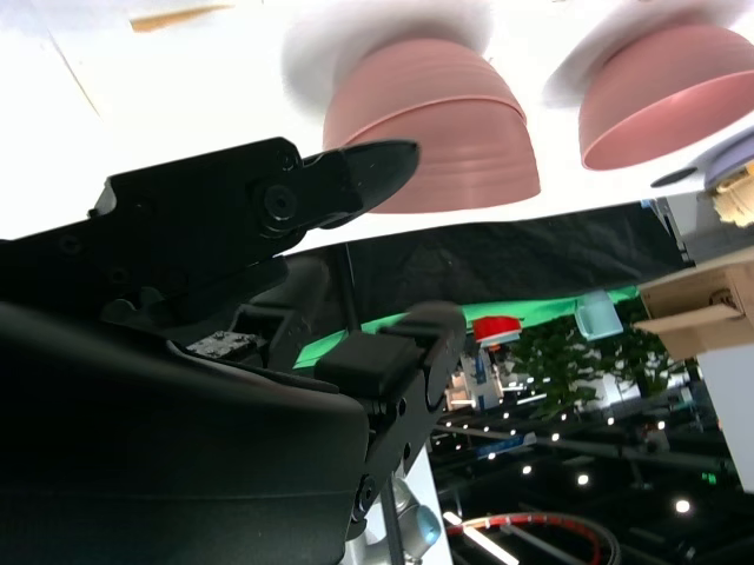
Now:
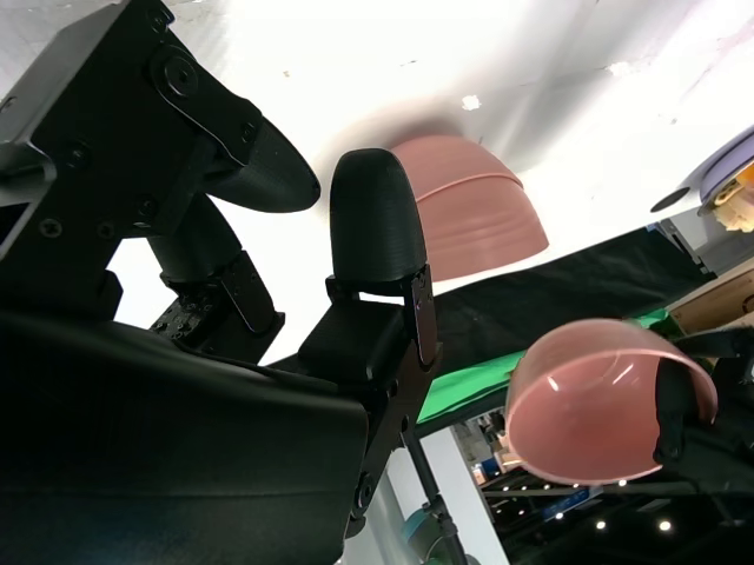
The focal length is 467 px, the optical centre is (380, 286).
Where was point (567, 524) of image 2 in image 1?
[497, 464]
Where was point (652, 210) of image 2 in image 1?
[652, 184]
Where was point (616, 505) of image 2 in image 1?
[545, 455]
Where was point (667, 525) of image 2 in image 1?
[585, 479]
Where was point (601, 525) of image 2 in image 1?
[527, 470]
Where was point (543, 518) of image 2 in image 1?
[477, 456]
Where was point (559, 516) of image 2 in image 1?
[491, 456]
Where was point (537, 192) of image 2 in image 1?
[540, 139]
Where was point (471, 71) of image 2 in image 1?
out of view
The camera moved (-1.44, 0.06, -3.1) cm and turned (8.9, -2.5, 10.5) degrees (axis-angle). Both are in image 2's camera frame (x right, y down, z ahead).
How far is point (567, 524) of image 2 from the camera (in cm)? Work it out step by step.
Same point in image 1: (497, 464)
Lens distortion: small
Corrected for the turn = (497, 464) rotated by (-8.9, 2.5, -10.5) degrees = (569, 527)
Disparity in y = 527 - 524 = 3 px, too small to triangulate
Depth: about 472.1 cm
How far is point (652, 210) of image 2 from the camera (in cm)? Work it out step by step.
Same point in image 1: (652, 184)
Lens distortion: small
Corrected for the turn = (652, 184) rotated by (-8.9, 2.5, -10.5) degrees = (655, 207)
Disparity in x = 655 - 652 = 3 px, too small to triangulate
Depth: about 70.5 cm
